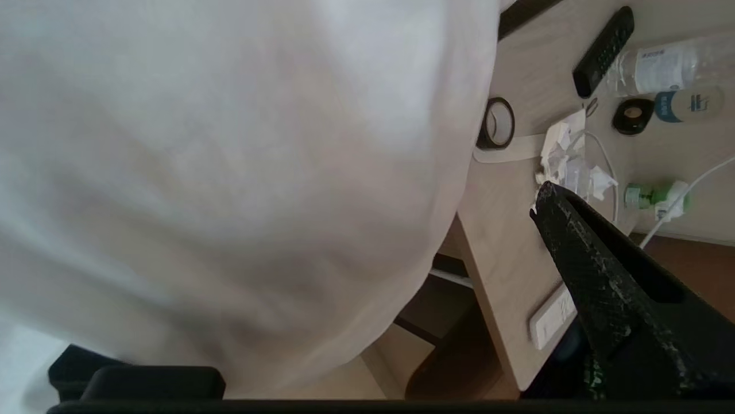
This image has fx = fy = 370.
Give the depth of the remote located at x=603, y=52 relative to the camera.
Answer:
50.9 cm.
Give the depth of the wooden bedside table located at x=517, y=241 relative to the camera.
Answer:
46.4 cm.
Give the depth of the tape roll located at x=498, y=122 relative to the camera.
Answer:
38.6 cm.
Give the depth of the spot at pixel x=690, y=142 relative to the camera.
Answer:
60.5 cm.
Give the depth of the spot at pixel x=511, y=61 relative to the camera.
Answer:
40.7 cm.
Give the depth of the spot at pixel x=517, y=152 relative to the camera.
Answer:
43.3 cm.
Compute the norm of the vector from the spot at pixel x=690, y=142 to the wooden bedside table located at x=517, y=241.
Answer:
40.4 cm.
